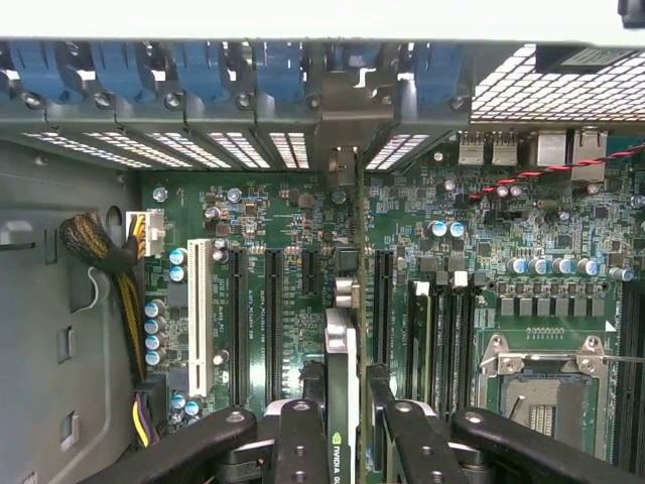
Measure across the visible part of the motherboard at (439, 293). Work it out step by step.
Physical size ≈ 27.6 cm
Edge pixels: (145, 275), (620, 305)
Size in the image = √((620 - 145)² + (305 - 275)²) = 476 px
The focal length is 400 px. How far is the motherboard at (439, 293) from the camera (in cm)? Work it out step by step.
Distance = focal length × physical size / size in the image = 400 × 27.6 / 476 = 23.2 cm
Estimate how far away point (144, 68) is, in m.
0.104
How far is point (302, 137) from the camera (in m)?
0.137
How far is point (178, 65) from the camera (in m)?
0.098
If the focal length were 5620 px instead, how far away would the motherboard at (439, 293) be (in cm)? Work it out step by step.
Distance = focal length × physical size / size in the image = 5620 × 27.6 / 476 = 325.9 cm
